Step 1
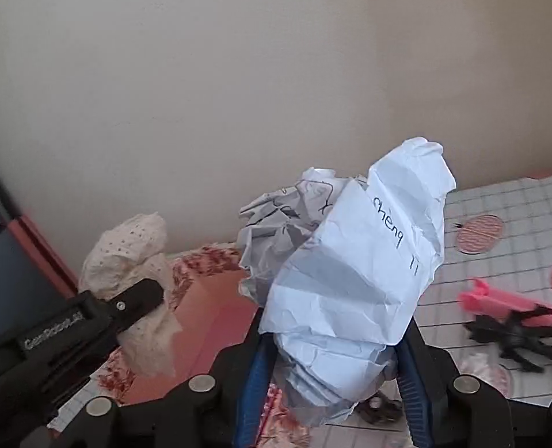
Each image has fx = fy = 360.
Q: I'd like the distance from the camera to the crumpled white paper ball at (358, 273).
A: The camera sees the crumpled white paper ball at (358, 273) at a depth of 9.0 centimetres.
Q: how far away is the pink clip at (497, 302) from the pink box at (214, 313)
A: Measured point to point, the pink box at (214, 313) and the pink clip at (497, 302) are 38.0 centimetres apart.
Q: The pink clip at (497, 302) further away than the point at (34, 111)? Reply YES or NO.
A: NO.
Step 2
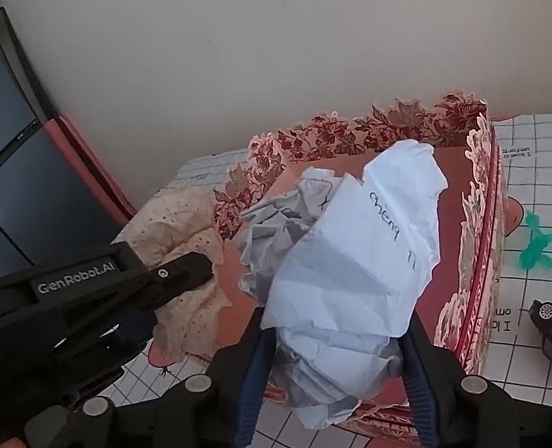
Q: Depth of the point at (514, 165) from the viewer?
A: The point at (514, 165) sits 30.9 centimetres from the camera.
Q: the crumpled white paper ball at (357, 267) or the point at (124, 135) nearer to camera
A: When the crumpled white paper ball at (357, 267) and the point at (124, 135) are compared by distance to the camera, the closer is the crumpled white paper ball at (357, 267).
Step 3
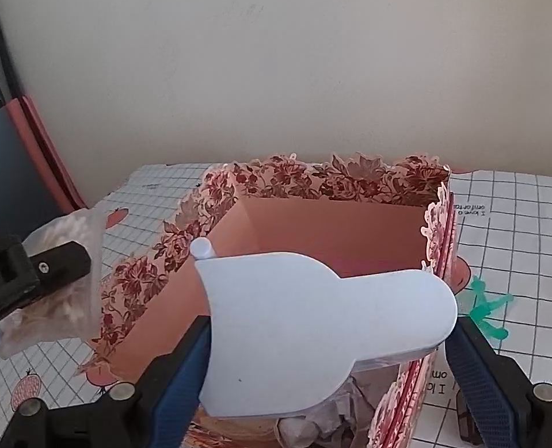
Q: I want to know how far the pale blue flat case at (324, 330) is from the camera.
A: The pale blue flat case at (324, 330) appears at a camera distance of 10.5 centimetres.
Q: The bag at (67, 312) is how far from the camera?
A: From where the picture was taken, the bag at (67, 312) is about 15.6 centimetres away.
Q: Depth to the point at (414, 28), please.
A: Seen from the camera, the point at (414, 28) lies at a depth of 38.7 centimetres.
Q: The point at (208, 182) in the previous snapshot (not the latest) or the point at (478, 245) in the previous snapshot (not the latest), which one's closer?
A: In the comparison between the point at (478, 245) in the previous snapshot (not the latest) and the point at (208, 182) in the previous snapshot (not the latest), the closer to the camera is the point at (478, 245) in the previous snapshot (not the latest).
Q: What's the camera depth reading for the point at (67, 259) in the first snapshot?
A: From where the picture was taken, the point at (67, 259) in the first snapshot is about 115.9 centimetres away.
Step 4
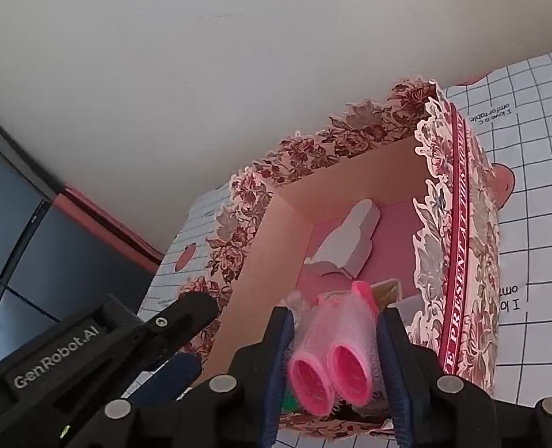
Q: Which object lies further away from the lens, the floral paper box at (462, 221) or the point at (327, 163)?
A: Between the floral paper box at (462, 221) and the point at (327, 163), the one lying at greater depth is the point at (327, 163).
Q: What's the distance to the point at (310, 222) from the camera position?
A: Looking through the camera, the point at (310, 222) is about 41.8 centimetres away.
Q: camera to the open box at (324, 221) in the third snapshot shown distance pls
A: The open box at (324, 221) in the third snapshot shown sits 35.3 centimetres from the camera.
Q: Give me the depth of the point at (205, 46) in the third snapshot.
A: Along the camera's viewing axis, the point at (205, 46) in the third snapshot is 53.5 centimetres out.
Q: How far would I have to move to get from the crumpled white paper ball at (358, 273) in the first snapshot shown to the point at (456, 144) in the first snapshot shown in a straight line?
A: A string stretched from the crumpled white paper ball at (358, 273) in the first snapshot shown to the point at (456, 144) in the first snapshot shown would measure 49.7 centimetres.
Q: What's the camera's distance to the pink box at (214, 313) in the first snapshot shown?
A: The distance between the lens and the pink box at (214, 313) in the first snapshot shown is 50.8 centimetres.
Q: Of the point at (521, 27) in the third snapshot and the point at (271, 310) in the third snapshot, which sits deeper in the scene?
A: For the point at (521, 27) in the third snapshot versus the point at (271, 310) in the third snapshot, the deeper object is the point at (521, 27) in the third snapshot.
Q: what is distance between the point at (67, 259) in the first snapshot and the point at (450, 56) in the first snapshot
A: Straight-line distance, the point at (67, 259) in the first snapshot to the point at (450, 56) in the first snapshot: 131.9 centimetres.
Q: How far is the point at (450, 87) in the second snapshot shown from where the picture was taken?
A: The point at (450, 87) in the second snapshot shown lies at roughly 45.6 centimetres from the camera.
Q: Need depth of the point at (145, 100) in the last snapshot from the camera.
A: The distance from the camera to the point at (145, 100) in the last snapshot is 75.1 centimetres.
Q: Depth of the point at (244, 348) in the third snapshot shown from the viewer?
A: The point at (244, 348) in the third snapshot shown appears at a camera distance of 10.3 centimetres.
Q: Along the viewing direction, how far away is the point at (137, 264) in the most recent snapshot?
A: The point at (137, 264) in the most recent snapshot has a depth from the camera of 157.1 centimetres.
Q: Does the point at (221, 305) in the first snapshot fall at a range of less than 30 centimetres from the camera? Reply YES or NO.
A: NO.
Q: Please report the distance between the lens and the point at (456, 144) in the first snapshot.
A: Measured from the camera, the point at (456, 144) in the first snapshot is 49.2 centimetres away.
